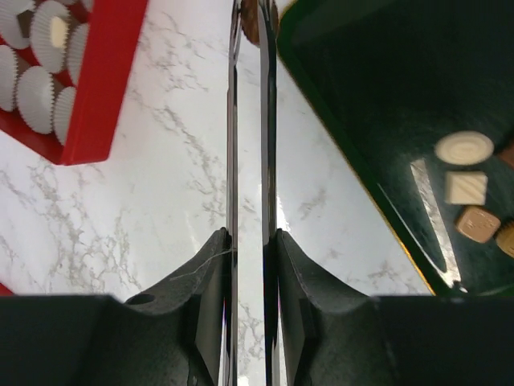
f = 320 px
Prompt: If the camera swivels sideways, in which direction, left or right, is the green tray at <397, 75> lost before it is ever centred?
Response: Left

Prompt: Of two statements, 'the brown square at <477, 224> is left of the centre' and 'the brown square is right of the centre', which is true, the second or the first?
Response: The second

